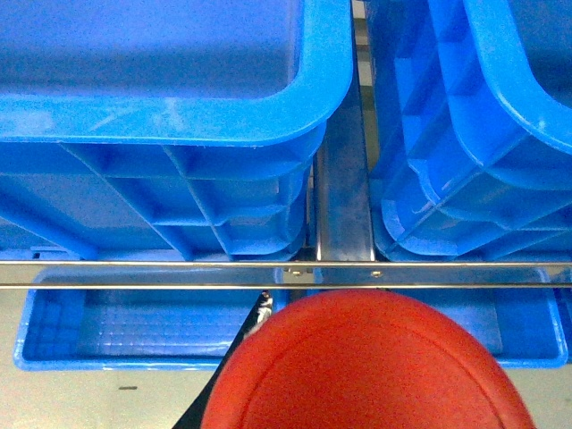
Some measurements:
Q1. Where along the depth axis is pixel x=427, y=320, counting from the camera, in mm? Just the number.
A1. 74

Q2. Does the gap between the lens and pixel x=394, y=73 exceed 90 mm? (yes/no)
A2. yes

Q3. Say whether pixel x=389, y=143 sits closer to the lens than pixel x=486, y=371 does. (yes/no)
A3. no

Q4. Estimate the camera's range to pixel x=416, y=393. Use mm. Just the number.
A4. 68

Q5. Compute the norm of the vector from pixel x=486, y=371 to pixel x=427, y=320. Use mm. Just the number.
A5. 13

